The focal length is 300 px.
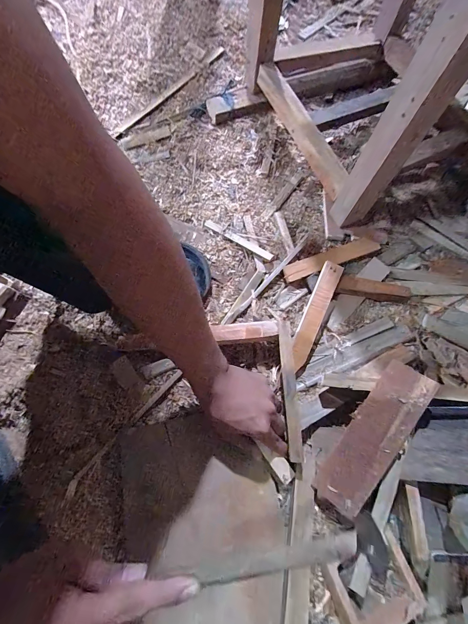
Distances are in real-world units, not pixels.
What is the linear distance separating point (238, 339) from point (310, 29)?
80.2cm

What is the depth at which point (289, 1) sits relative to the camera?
744 millimetres

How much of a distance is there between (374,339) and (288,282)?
16.8cm

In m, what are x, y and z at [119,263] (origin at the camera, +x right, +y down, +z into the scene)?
(-0.107, -0.046, 0.278)

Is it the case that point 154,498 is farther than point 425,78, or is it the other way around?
point 154,498

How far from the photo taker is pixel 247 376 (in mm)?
396

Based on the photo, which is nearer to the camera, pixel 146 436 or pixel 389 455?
pixel 389 455

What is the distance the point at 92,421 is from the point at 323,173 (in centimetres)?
53.7

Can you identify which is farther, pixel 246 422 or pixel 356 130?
pixel 356 130

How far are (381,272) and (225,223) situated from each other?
0.960ft

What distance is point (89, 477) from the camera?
409 millimetres

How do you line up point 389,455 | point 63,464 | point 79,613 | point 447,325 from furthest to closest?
point 447,325 → point 63,464 → point 389,455 → point 79,613

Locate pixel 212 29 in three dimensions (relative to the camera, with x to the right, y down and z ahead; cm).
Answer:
(-4.8, -62.7, 65.9)

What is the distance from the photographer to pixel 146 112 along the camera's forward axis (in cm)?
63.0

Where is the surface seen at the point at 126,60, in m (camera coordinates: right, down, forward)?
(-0.239, -0.561, 0.661)

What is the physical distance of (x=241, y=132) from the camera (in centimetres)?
60.8

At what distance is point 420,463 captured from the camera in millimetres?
368

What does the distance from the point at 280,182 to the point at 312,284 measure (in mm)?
221

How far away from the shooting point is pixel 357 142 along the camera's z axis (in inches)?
23.95

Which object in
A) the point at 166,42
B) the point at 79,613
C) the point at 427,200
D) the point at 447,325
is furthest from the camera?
the point at 166,42

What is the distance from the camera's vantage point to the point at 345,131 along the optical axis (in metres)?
0.621

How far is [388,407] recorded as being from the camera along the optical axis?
385mm

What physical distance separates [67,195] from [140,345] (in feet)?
0.910
